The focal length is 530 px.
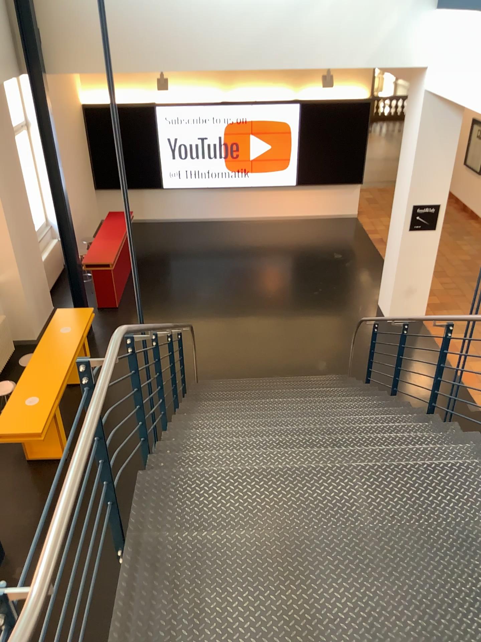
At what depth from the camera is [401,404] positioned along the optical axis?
4.80 metres

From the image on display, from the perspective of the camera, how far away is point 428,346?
4.84m

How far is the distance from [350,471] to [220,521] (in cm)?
78

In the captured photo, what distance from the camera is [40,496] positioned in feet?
5.54

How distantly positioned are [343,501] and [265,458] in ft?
1.78

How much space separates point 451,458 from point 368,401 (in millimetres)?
1972

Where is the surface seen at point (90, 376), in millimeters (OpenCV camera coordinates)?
(-530, 220, 1882)

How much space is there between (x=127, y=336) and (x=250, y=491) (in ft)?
3.40

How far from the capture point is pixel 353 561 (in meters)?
2.34

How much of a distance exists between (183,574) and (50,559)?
44.5 inches

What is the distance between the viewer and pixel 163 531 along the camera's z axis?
8.14ft

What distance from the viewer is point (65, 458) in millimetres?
1618

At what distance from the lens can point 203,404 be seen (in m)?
4.55

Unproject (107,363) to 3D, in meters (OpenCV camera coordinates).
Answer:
(-0.47, 0.18, 1.89)

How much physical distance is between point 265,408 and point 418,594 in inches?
89.9

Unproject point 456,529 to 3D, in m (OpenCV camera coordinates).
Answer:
(1.01, 1.00, 2.48)

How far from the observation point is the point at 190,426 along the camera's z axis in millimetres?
3762

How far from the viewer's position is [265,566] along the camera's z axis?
2.32 meters
